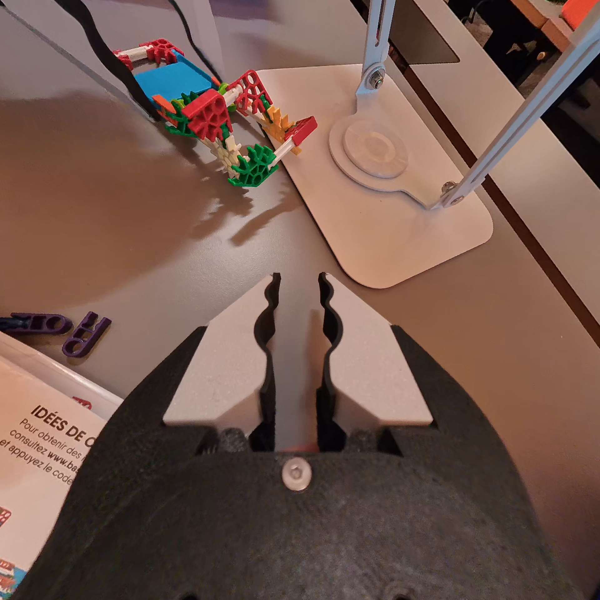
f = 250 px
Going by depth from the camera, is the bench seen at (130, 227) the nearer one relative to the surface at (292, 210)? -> yes
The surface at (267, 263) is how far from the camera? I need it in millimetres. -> 172 mm
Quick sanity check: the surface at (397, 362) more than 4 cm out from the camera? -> yes
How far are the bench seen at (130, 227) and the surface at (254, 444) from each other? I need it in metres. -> 0.150 m
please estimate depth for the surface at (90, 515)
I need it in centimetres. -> 4.7 cm
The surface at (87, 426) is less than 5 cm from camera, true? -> no
